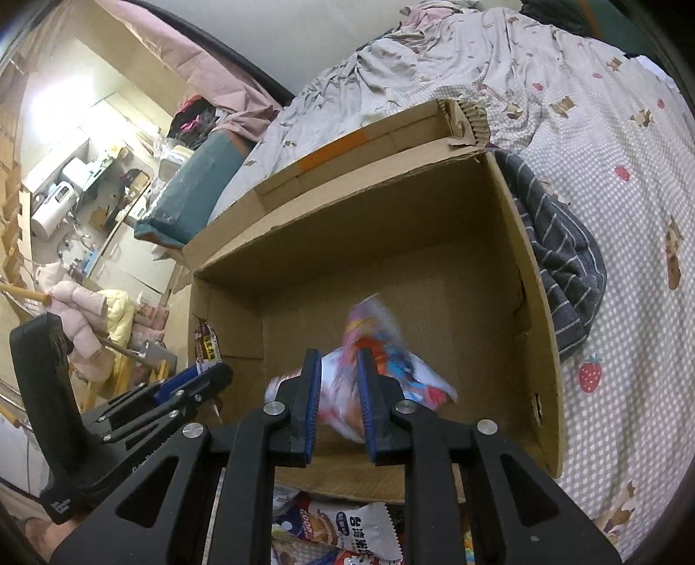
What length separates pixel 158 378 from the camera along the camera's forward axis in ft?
4.06

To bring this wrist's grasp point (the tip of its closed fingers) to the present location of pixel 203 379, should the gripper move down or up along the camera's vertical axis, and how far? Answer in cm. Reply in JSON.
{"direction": "down", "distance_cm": 2.6}

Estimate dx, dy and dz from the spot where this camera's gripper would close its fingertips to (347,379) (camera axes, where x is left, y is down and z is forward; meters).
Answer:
(-0.006, 0.021, 0.037)

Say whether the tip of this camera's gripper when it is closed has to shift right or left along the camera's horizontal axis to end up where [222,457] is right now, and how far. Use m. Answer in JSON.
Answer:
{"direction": "left", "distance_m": 0.035}

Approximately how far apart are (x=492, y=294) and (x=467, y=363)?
0.06m

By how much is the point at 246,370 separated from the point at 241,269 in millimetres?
115

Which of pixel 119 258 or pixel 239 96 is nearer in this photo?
pixel 239 96

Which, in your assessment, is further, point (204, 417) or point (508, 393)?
point (204, 417)

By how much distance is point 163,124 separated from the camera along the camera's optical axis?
7.411 ft

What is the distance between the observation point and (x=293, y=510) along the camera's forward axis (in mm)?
162

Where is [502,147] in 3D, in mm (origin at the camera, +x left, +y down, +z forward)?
(-215, -182, 262)

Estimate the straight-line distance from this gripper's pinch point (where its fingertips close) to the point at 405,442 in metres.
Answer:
0.07

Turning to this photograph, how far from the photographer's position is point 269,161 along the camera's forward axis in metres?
0.65

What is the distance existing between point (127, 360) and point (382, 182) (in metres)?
1.82

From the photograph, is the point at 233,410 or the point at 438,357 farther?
the point at 233,410

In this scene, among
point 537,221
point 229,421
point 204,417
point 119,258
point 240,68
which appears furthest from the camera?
point 119,258

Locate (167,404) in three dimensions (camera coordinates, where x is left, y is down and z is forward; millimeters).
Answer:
(104, 71, 129)

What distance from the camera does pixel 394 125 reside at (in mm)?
272

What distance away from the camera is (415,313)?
0.23 meters

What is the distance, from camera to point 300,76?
1063 mm

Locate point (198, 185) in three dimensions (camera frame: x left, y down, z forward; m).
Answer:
(0.342, -0.256, 0.564)

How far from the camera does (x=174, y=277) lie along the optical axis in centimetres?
236.8

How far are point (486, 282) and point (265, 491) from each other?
0.698ft

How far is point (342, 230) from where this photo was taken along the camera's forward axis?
0.20 metres

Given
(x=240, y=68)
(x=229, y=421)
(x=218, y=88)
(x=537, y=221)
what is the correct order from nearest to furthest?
1. (x=537, y=221)
2. (x=229, y=421)
3. (x=218, y=88)
4. (x=240, y=68)

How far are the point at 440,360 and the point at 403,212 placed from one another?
12.0cm

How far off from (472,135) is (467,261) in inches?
4.20
